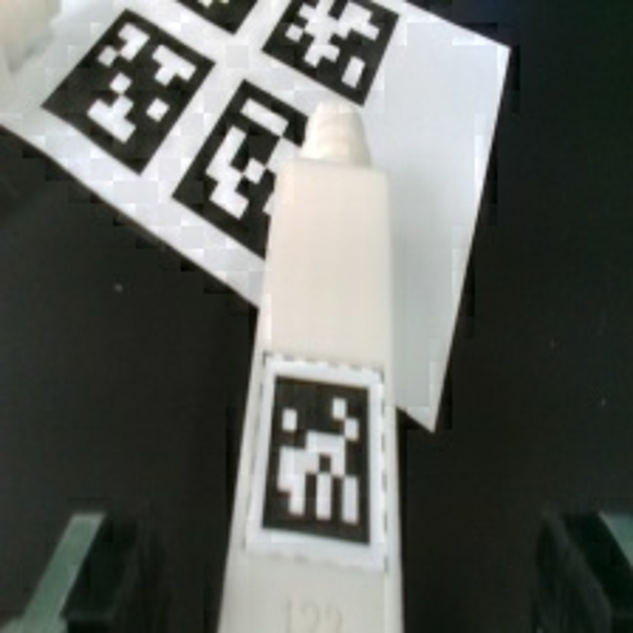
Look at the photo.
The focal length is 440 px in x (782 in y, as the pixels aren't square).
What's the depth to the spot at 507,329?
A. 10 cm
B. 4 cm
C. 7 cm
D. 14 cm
D
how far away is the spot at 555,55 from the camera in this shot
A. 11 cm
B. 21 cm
B
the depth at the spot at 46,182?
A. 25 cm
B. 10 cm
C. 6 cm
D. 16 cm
D
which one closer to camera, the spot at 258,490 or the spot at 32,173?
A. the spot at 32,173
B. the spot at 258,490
B
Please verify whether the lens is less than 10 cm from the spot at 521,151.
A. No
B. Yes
A
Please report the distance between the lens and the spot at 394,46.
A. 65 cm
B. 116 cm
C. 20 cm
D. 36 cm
C
